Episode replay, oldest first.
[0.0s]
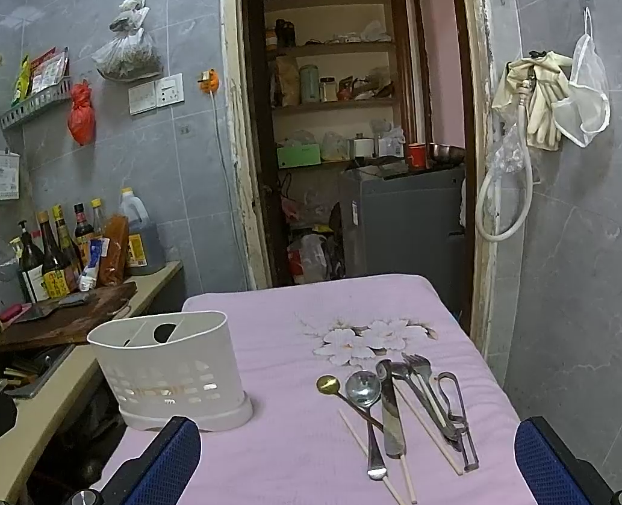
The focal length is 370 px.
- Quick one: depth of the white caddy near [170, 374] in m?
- The picture puts the white caddy near [170, 374] at a depth of 0.365 m.
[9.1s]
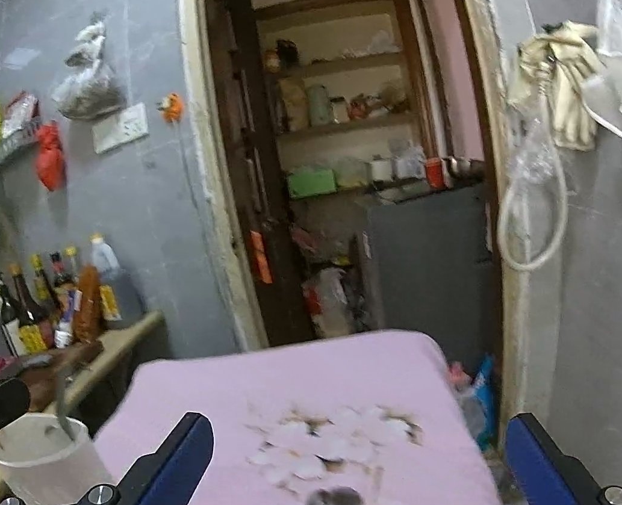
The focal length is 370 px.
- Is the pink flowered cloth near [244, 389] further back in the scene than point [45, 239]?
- No
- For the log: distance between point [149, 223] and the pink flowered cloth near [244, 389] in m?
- The 3D distance between point [149, 223] and the pink flowered cloth near [244, 389] comes to 0.584 m.
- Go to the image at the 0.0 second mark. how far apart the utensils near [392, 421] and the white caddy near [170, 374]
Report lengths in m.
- The vector from the utensils near [392, 421] to the white caddy near [170, 374] has a length of 0.247 m.
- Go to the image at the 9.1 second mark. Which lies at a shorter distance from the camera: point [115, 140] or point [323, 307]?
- Between point [115, 140] and point [323, 307], the one more in the foreground is point [115, 140].
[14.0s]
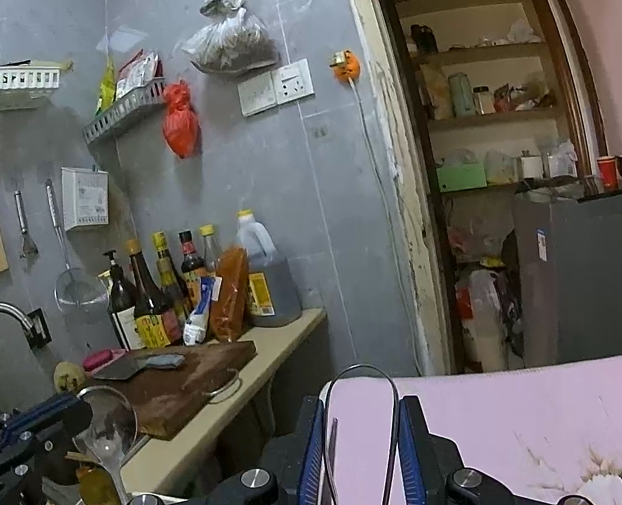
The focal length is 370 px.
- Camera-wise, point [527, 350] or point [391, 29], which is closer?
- Looking at point [527, 350] and point [391, 29], what sits nearer the lens is point [391, 29].
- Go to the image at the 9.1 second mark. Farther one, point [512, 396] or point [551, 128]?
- Out of point [512, 396] and point [551, 128], the one further from the camera is point [512, 396].
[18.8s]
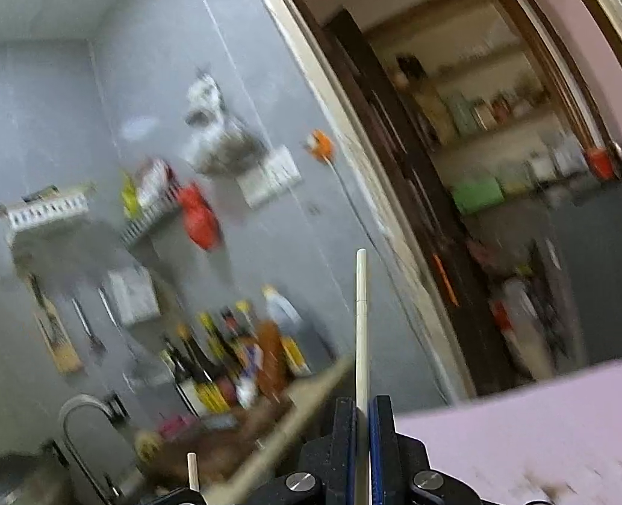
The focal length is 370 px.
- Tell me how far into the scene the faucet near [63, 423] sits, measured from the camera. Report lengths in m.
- The depth of the faucet near [63, 423] is 0.627 m.
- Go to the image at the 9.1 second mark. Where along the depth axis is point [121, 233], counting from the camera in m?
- The distance from the camera to point [121, 233] is 0.902 m.
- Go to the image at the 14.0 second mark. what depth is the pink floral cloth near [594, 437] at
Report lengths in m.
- The z-distance from the camera to the pink floral cloth near [594, 437] is 0.237 m.
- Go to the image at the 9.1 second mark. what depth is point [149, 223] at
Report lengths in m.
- Point [149, 223] sits 0.892 m from the camera.
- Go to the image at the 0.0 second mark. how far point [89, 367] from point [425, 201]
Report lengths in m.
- A string stretched from point [89, 367] to point [425, 201] would measure 1.263 m.
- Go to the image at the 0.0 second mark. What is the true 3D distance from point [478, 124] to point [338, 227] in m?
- The estimated distance from point [338, 227] to point [478, 124] is 1.062 m.
